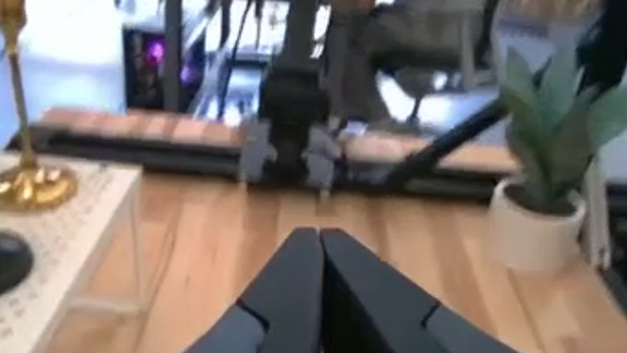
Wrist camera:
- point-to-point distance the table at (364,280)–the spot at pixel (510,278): 65.3 cm
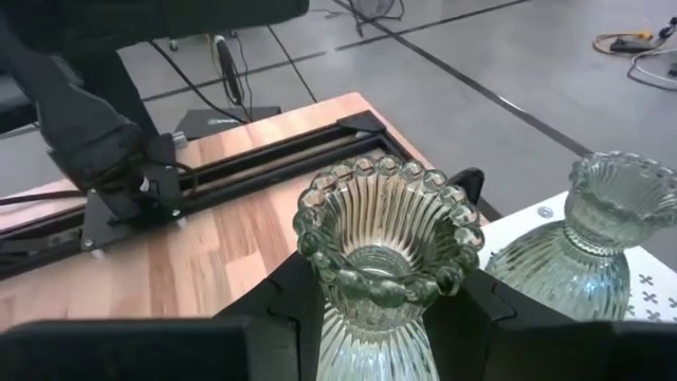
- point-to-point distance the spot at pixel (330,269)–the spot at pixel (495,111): 225.5 cm
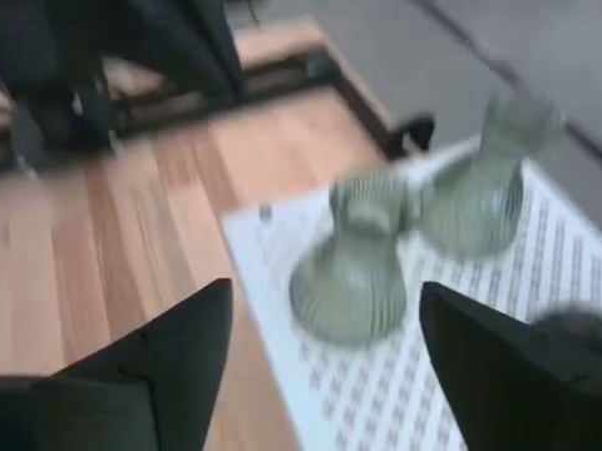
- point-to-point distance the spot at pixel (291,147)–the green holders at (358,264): 33.8 cm
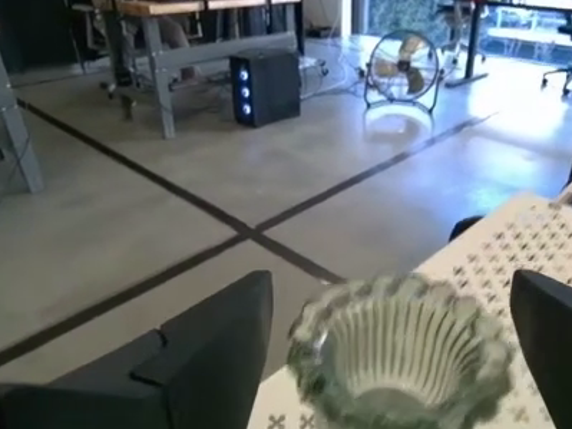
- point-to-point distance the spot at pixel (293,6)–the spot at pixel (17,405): 394.3 cm
